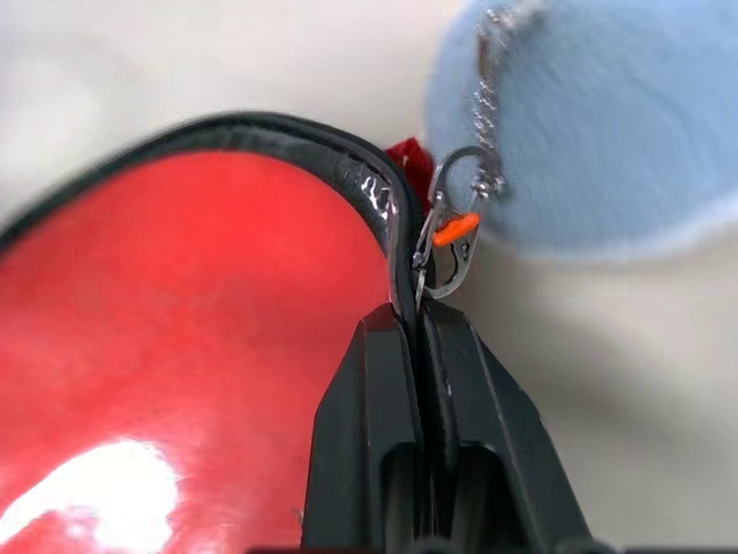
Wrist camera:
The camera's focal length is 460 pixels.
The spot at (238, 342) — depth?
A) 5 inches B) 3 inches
A) 5 inches
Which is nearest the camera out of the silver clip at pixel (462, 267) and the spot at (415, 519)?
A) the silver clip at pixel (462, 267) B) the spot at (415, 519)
B) the spot at (415, 519)
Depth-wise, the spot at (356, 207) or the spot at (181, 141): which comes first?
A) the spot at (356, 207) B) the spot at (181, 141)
A) the spot at (356, 207)
